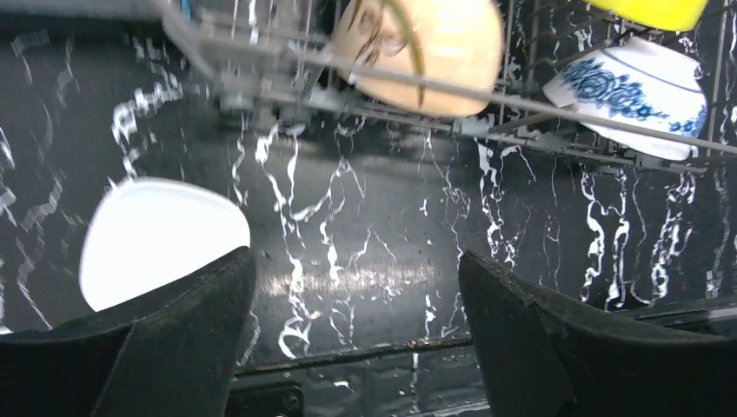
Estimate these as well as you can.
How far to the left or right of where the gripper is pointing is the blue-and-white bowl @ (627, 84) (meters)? 0.18 m right
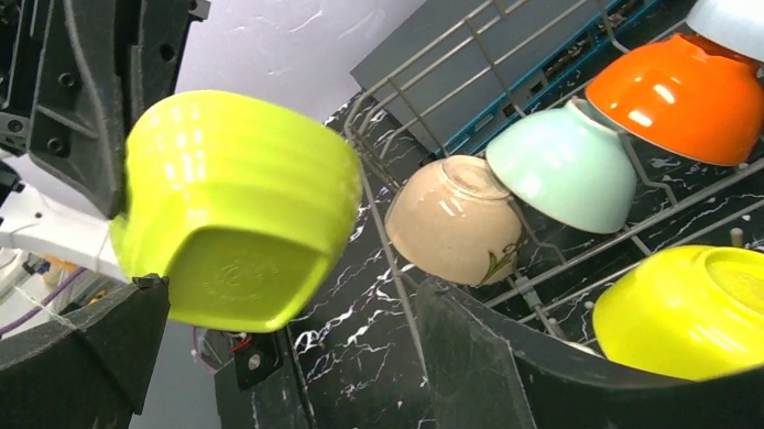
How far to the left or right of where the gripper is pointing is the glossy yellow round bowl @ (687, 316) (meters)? 0.18 m right
